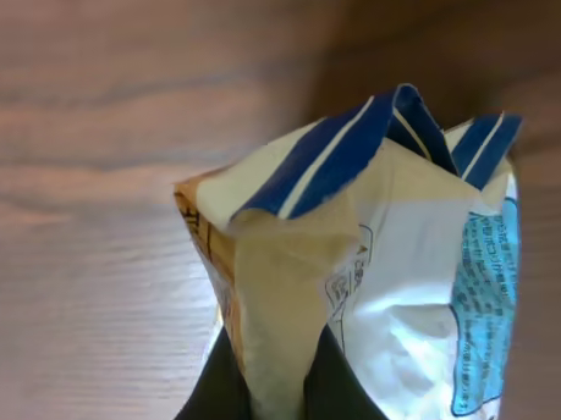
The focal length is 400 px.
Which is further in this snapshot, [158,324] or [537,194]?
[158,324]

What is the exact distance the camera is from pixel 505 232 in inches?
5.22

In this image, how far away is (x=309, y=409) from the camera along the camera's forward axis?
0.06m

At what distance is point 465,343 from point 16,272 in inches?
7.33

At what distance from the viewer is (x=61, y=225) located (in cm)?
16.5

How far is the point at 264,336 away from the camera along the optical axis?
6.7 cm

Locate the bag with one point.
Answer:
(390, 282)

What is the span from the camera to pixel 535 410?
15.9 centimetres

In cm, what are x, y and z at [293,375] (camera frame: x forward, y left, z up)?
(6.8, -0.2, -2.8)

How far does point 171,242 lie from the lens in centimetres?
15.9

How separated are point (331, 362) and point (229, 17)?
0.11 m

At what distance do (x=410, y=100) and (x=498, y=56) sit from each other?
0.145ft

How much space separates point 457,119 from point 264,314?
10.0 cm

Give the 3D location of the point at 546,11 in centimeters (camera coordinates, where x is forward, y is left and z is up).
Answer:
(11.9, -7.8, 5.9)

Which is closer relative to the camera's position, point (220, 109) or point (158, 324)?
point (220, 109)

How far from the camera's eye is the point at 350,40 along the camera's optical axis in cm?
12.8

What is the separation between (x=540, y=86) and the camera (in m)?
0.12
